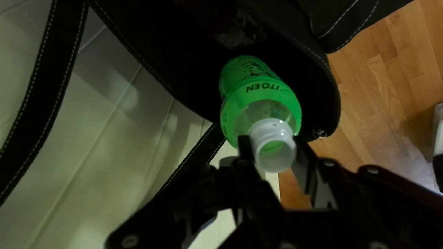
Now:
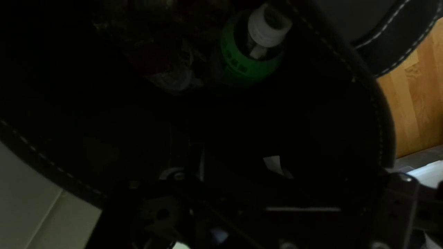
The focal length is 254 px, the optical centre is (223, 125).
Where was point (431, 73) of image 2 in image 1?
out of view
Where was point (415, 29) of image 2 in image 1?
[357, 21]
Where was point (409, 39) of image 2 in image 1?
[354, 27]
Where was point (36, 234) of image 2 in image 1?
[161, 130]
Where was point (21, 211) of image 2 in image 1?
[153, 118]
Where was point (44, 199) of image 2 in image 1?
[161, 114]
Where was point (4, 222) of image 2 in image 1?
[148, 122]
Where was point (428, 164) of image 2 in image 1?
out of view
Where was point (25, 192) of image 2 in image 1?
[153, 110]
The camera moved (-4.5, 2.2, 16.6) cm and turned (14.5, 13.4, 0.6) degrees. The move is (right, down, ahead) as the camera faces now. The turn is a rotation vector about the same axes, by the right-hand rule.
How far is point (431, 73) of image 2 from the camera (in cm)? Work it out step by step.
Match in image 1: out of view, so can't triangulate
Depth ~ 99.6 cm
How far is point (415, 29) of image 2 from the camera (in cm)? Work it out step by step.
Match in image 1: (357, 21)
Lens distortion: small
With the camera's turn undone = (357, 21) rotated by (-14.5, -13.4, -0.6) degrees = (282, 95)
Disparity in x = 282 - 415 = -133 px
Pixels from centre = 282 - 223 = 59 px
Depth = (focal length * move right - pixels from centre * move ahead) / disparity = (254 * (-4.5) - 59 * 16.6) / (-133) = (-1143 - 979.4) / (-133) = -2122.4 / (-133) = 16.0 cm
